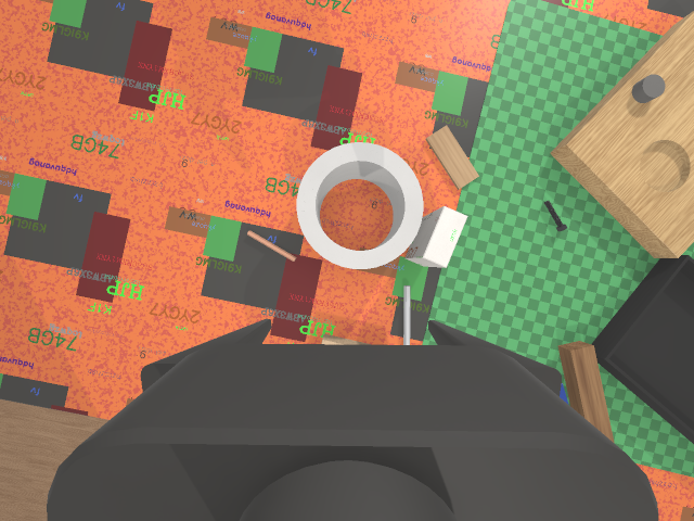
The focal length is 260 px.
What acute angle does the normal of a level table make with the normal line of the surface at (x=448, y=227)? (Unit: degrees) 0
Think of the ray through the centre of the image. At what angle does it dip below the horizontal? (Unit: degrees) 88
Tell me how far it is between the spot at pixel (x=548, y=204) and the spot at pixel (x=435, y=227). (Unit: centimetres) 14.9
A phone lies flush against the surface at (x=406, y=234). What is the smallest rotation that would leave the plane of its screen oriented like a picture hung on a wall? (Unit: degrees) 90
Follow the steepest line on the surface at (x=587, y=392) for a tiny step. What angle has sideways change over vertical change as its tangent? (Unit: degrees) 90
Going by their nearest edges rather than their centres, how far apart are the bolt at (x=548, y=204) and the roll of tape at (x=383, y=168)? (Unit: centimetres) 14.1
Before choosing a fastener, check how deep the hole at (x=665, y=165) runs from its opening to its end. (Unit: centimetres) 0.6
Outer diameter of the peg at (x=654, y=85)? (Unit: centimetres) 2.2
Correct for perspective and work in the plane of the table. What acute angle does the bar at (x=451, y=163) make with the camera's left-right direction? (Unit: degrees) 57
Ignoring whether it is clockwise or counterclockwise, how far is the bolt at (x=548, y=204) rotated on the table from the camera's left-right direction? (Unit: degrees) 59
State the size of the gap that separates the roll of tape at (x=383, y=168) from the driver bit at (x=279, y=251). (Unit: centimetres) 2.1
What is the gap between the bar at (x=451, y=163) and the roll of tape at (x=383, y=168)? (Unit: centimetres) 4.9
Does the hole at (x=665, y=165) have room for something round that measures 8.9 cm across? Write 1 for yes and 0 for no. 0
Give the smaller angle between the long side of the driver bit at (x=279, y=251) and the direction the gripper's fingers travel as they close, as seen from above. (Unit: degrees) 30
